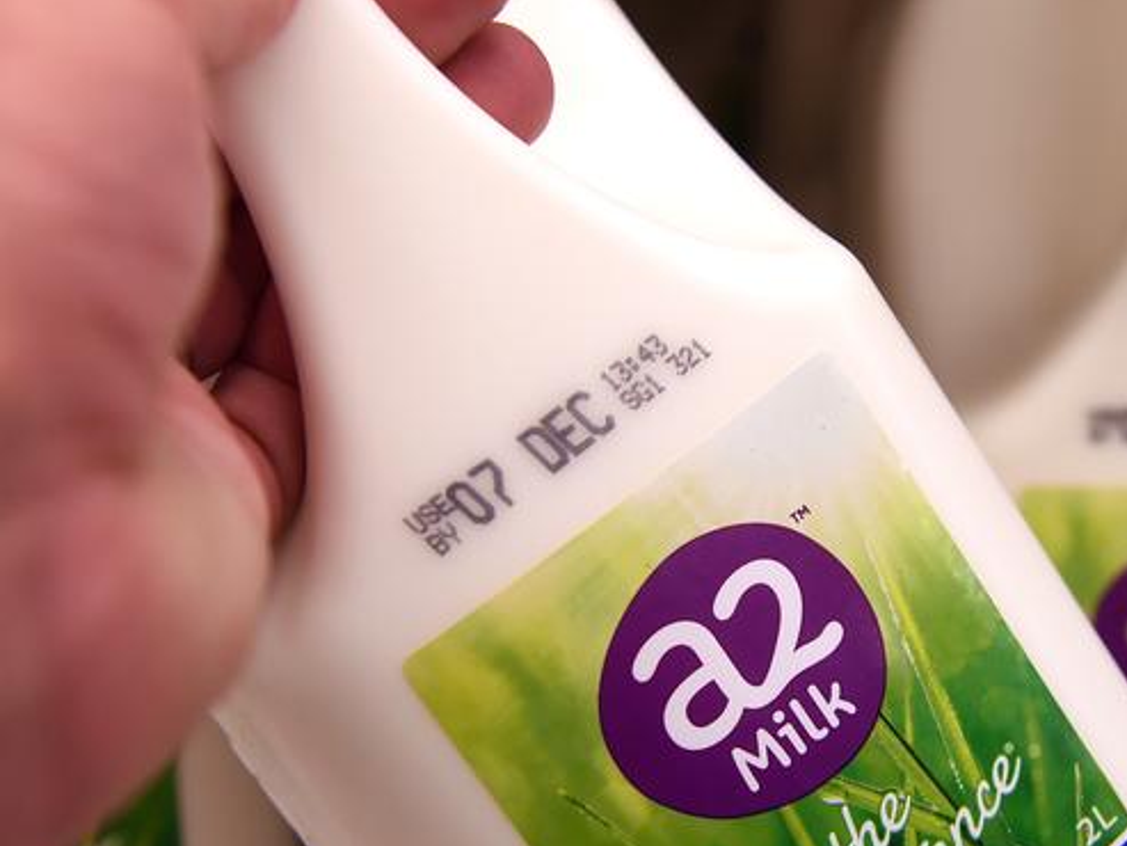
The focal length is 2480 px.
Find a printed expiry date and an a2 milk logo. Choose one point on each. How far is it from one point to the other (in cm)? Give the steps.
Printed expiry date: at (554, 440), depth ≈ 38.0 cm
A2 milk logo: at (741, 673), depth ≈ 38.8 cm
Offset across the image ≈ 4.7 cm
Depth offset = 38.8 - 38.0 = 0.8 cm
Total distance = √(offset across the image² + depth offset²) = √(4.7² + 0.8²) = 4.8 cm
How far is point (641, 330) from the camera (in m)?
0.385
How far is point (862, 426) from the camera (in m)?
0.392
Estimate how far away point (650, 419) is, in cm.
38.4
